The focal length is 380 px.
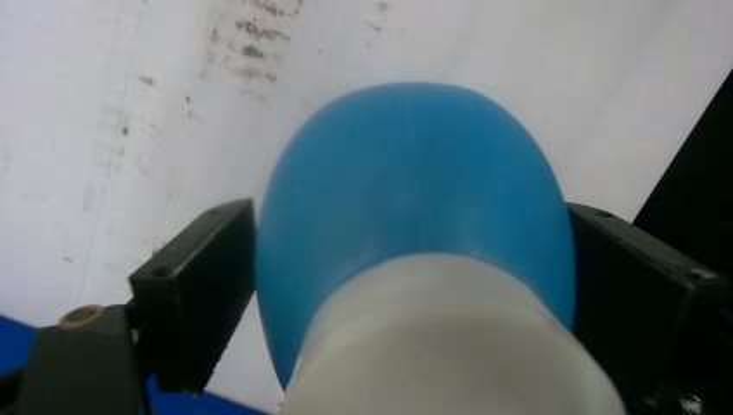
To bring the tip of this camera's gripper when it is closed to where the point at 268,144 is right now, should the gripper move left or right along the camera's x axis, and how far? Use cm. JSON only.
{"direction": "left", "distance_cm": 6.5}

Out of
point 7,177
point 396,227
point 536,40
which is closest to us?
point 396,227

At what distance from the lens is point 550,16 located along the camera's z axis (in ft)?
0.635

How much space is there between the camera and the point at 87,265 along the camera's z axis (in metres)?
0.235

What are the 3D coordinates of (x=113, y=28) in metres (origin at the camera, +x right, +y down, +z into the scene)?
(-0.135, -0.095, 0.198)

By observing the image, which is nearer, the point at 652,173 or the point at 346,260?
the point at 346,260

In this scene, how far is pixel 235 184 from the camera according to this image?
219 millimetres

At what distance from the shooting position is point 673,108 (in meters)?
0.204

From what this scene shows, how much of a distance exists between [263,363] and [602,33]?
0.281 meters

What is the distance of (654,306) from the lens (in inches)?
2.84

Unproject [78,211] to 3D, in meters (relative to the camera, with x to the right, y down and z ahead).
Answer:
(-0.174, 0.002, 0.225)

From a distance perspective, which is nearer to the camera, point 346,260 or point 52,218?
point 346,260

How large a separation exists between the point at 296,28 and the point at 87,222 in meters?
0.171

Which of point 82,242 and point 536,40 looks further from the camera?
point 82,242

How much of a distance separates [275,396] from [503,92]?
0.801 ft

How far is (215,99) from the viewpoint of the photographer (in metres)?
0.207

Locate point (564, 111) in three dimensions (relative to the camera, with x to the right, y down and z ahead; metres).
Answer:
(0.109, -0.053, 0.206)

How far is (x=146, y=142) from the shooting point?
8.41 inches

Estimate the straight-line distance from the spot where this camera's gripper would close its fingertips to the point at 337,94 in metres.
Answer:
0.118

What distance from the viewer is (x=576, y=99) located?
8.03 inches

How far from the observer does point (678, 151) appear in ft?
0.691

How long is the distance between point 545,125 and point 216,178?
18.9 centimetres

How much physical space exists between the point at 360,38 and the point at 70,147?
0.582ft

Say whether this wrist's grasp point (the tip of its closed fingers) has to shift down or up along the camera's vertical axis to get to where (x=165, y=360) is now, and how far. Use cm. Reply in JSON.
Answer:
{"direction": "down", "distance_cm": 2.3}

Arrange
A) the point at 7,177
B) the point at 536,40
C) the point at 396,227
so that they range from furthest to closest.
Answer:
1. the point at 7,177
2. the point at 536,40
3. the point at 396,227

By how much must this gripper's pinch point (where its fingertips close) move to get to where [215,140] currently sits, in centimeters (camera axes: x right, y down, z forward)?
(-9.6, -4.6, 9.9)
